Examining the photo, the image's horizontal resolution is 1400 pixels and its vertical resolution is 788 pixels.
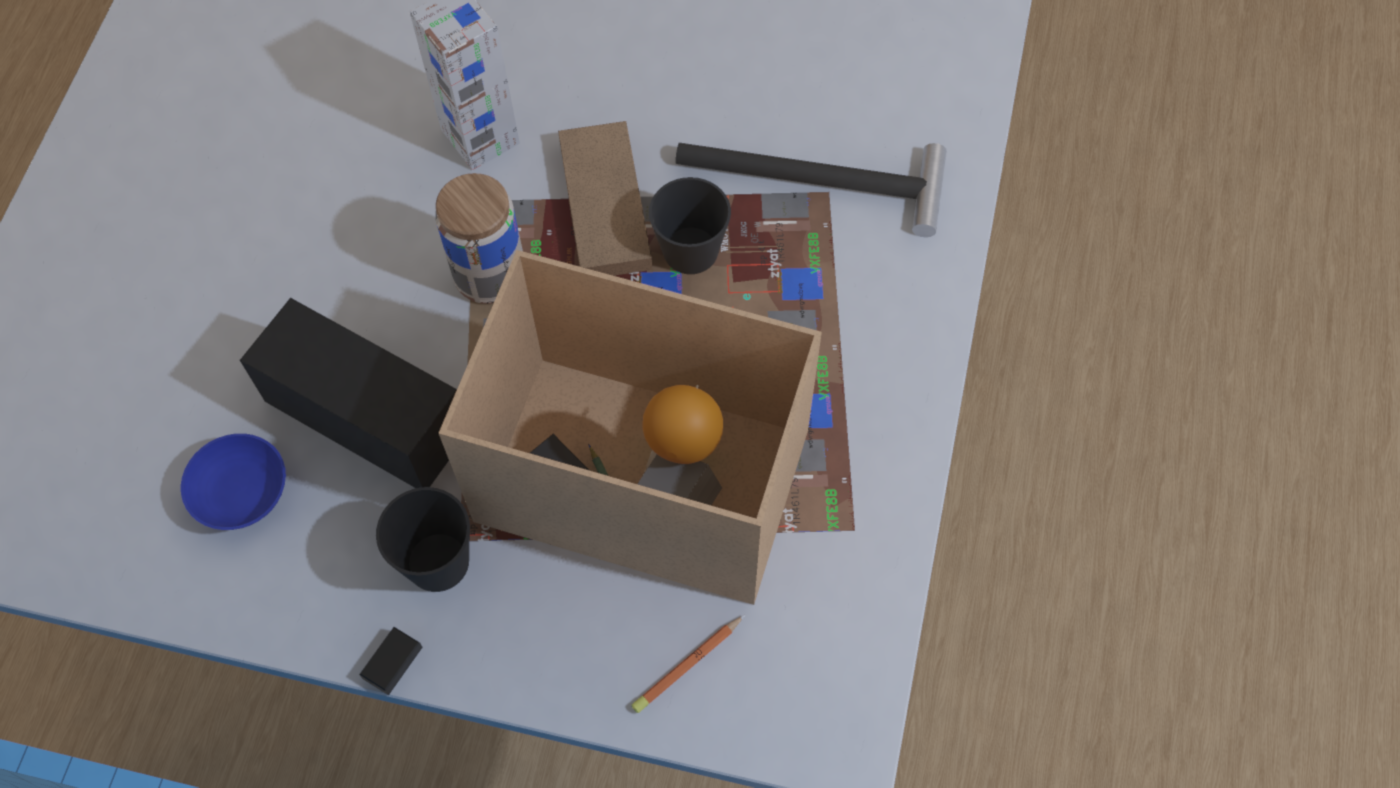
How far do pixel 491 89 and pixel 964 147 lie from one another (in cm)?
54.5

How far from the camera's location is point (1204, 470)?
247.3cm

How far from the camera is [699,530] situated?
1371 millimetres

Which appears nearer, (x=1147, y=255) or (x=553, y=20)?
(x=553, y=20)

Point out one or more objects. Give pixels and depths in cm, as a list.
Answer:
- cup (690, 223): 169.6 cm
- jar (477, 234): 153.7 cm

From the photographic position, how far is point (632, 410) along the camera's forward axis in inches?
63.15

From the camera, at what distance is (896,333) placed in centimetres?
164.7

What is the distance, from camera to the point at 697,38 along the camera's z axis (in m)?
1.824

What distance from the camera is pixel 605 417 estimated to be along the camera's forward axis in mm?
1601

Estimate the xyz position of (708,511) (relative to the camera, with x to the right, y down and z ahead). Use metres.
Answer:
(0.007, 0.102, 1.322)

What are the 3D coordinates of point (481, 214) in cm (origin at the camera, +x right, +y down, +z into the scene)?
(-22.3, -18.3, 154.4)

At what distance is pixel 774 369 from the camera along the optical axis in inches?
58.34

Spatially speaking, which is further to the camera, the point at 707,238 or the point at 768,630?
the point at 707,238

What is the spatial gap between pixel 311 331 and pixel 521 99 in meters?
0.419

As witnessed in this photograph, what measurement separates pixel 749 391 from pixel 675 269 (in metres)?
0.207

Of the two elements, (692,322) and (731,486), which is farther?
(731,486)

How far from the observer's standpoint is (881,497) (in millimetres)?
1563

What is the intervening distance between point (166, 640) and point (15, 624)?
103.1 centimetres
